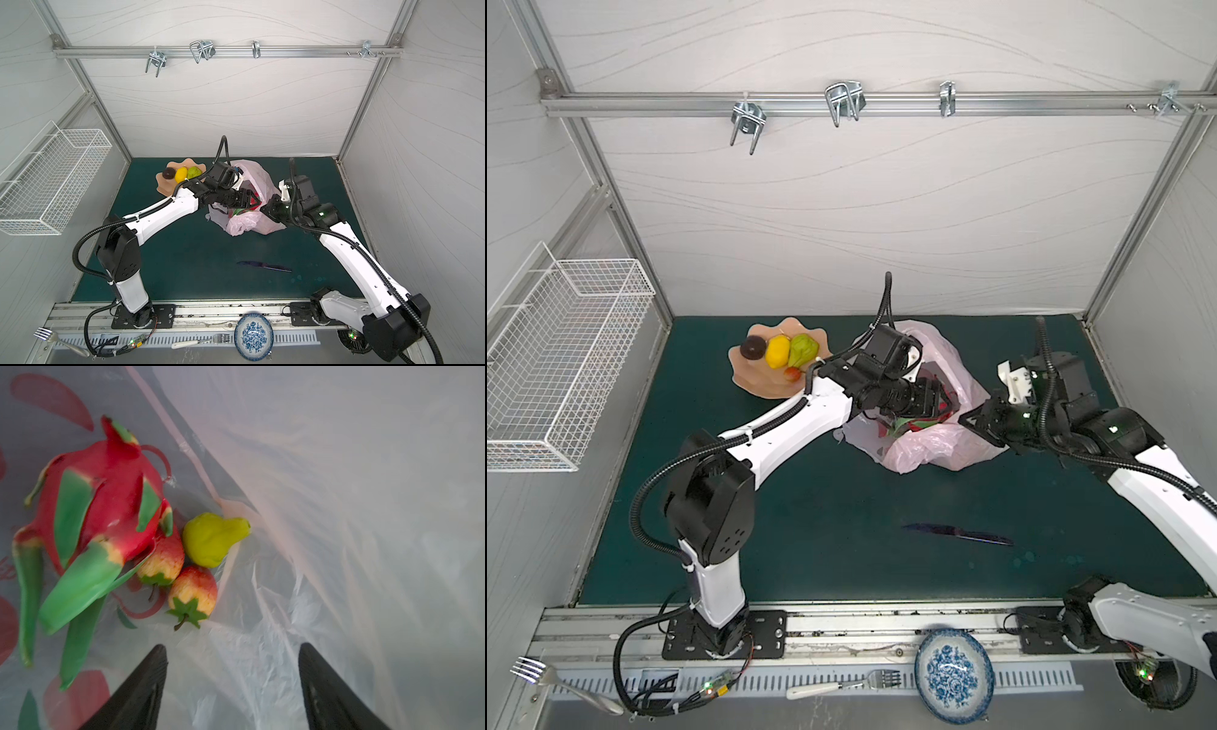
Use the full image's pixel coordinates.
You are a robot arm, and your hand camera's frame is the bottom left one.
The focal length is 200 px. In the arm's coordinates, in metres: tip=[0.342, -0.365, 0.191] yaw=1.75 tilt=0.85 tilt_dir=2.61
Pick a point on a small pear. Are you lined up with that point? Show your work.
Small pear: pixel (212, 539)
Going straight down, the gripper lands at: (140, 610)
Offset right in the picture ≈ 0.063 m
Offset up in the picture ≈ 0.075 m
Picture right, in the arm's axes = (cos(yaw), sin(yaw)) = (cos(1.75), sin(1.75)) = (-0.178, 0.984)
Picture up, in the arm's axes = (-sin(yaw), cos(yaw)) = (-0.984, -0.178)
Move = offset right × picture right + offset up × picture up = 0.063 × (-0.178, 0.984) + 0.075 × (-0.984, -0.178) = (-0.085, 0.049) m
Goal = tip + move = (0.342, -0.365) + (-0.085, 0.049) = (0.257, -0.316) m
Distance to move = √((-0.085)² + 0.049²) = 0.098 m
Lined up (within 0.02 m)? 0.098 ≥ 0.02, so no
